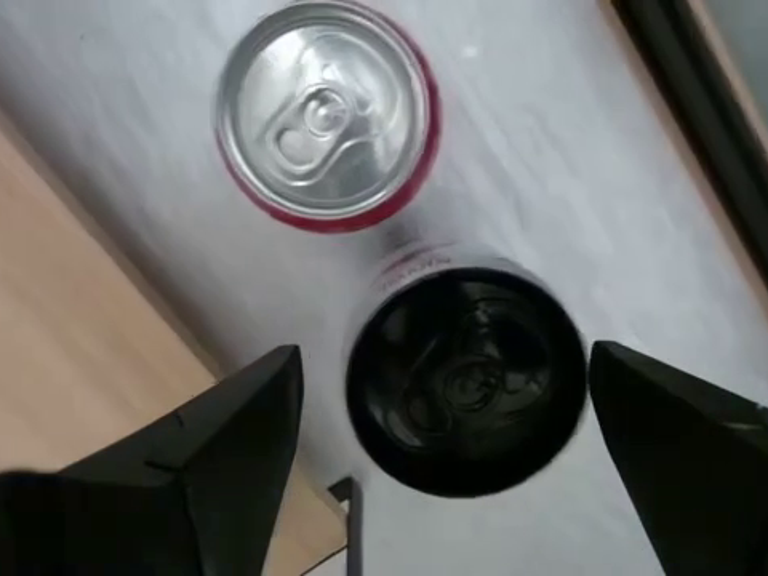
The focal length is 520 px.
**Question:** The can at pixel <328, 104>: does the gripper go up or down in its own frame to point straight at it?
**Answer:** In the tool frame, pointing straight at the can at pixel <328, 104> requires the gripper to move up.

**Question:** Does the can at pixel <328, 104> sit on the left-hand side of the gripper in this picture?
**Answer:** yes

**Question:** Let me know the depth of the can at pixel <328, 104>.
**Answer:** The camera is 0.132 m from the can at pixel <328, 104>.

